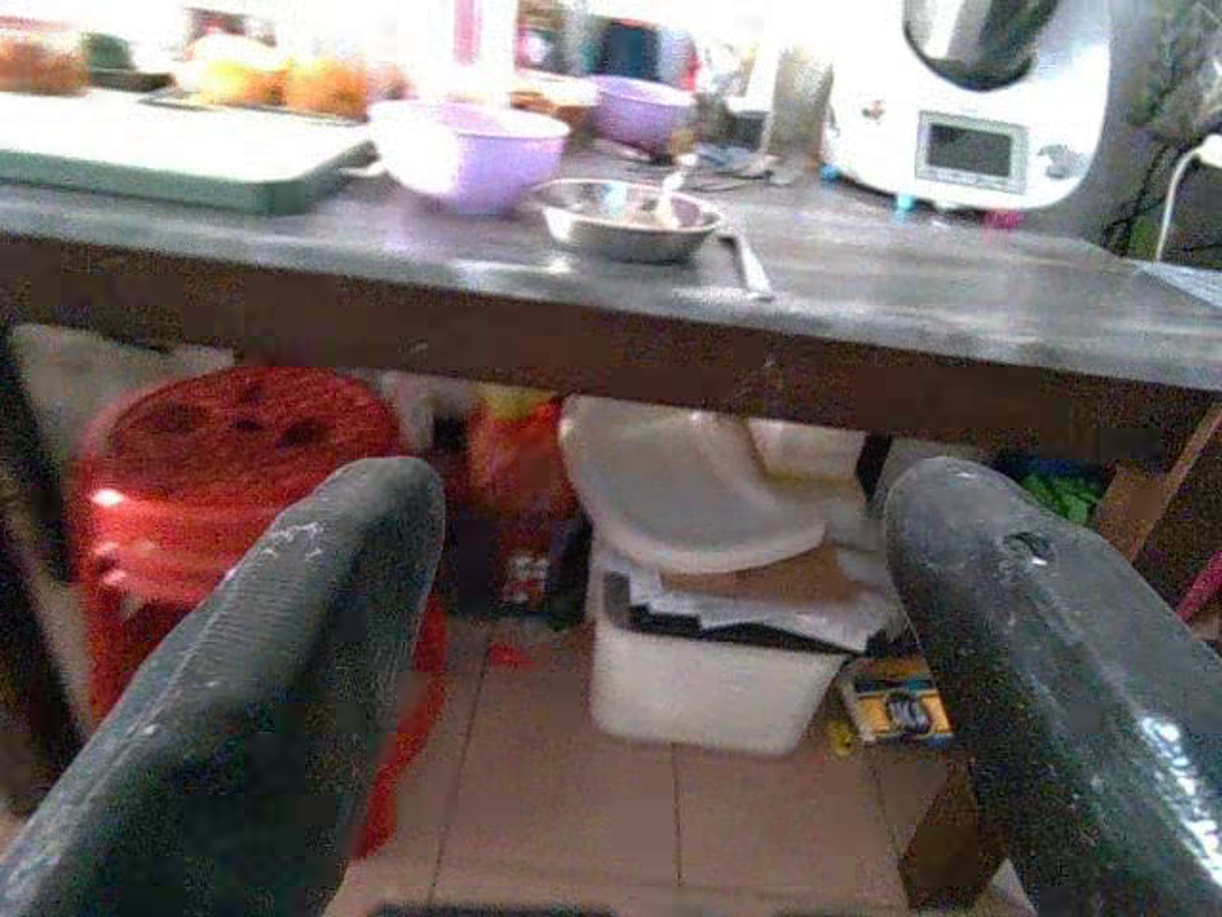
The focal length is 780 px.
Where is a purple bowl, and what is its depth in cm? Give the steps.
Location: (472, 157)
Edge pixels: (378, 148), (556, 169)
Span in pixels = √((556 − 378)² + (169 − 148)²) = 179 px
Physical span ≈ 12.4 cm
Depth = focal length × physical span / span in pixels = 780 × 12.4 / 179 = 54.0 cm
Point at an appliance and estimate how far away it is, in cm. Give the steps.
Location: (965, 104)
Edge pixels: (829, 105), (1104, 105)
Span in pixels = 1104 − 829 = 275 px
Physical span ≈ 29.1 cm
Depth = focal length × physical span / span in pixels = 780 × 29.1 / 275 = 82.5 cm
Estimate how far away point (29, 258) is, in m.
0.48
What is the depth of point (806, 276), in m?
0.54
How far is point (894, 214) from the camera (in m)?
0.78
